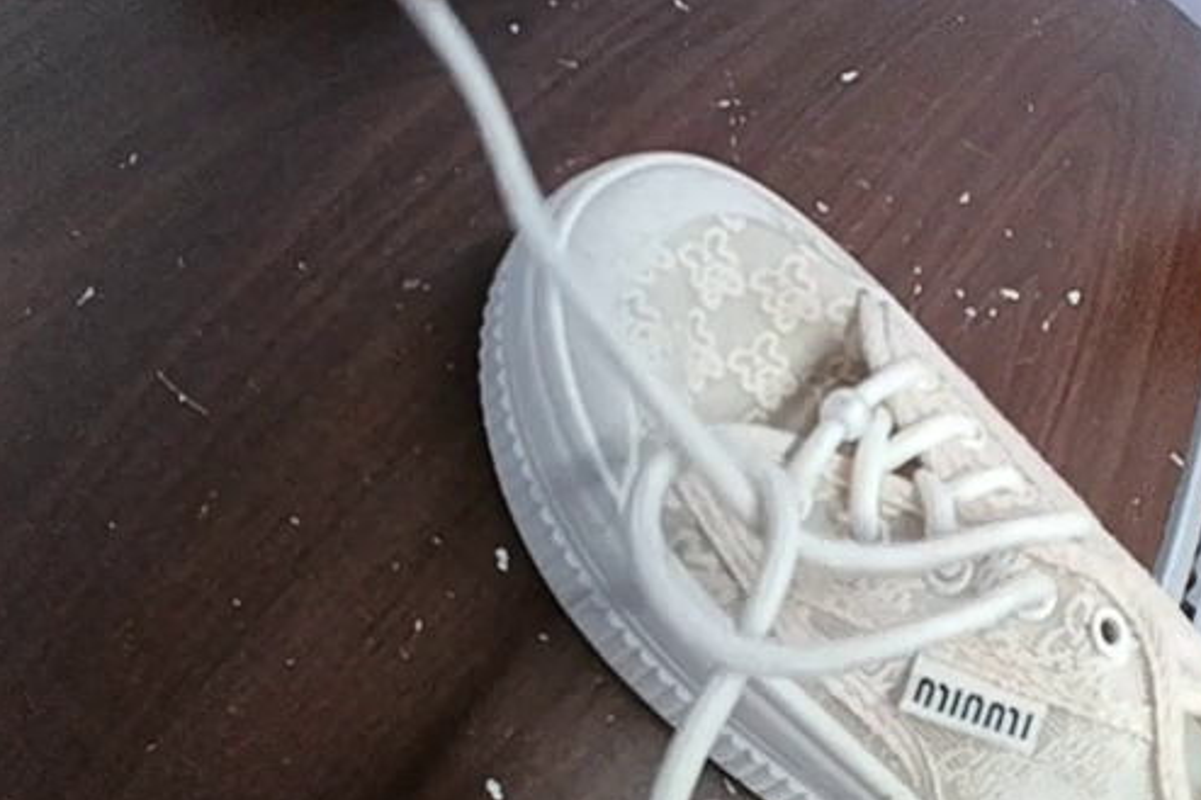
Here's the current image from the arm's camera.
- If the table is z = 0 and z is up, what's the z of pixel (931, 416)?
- Around 5.4 centimeters.
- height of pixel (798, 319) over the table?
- Around 4.0 centimeters.
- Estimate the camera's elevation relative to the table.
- Around 17.6 centimeters.
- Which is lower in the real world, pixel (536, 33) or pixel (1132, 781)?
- Pixel (536, 33).
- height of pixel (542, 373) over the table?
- Around 4.1 centimeters.
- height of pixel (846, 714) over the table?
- Around 4.7 centimeters.
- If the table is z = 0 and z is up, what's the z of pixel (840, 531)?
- Around 5.1 centimeters.
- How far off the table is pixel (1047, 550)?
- Around 7.0 centimeters.
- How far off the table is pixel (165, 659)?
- Around 0.0 centimeters.
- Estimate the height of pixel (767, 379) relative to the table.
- Around 3.3 centimeters.
